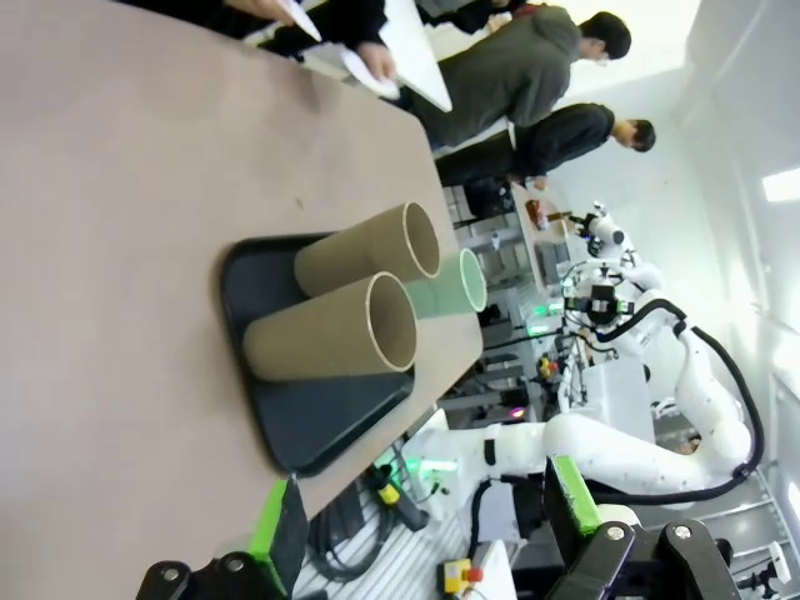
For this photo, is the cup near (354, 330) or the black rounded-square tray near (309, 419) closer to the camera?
The cup sits closer.
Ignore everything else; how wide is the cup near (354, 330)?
Maybe 0.067 m.
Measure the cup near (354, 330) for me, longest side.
close to 0.154 m
